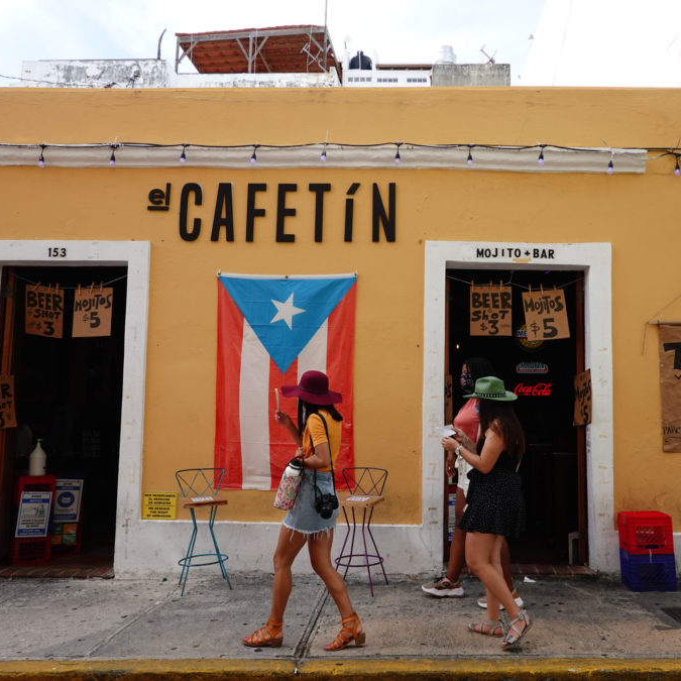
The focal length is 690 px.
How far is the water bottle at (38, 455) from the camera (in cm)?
693.8
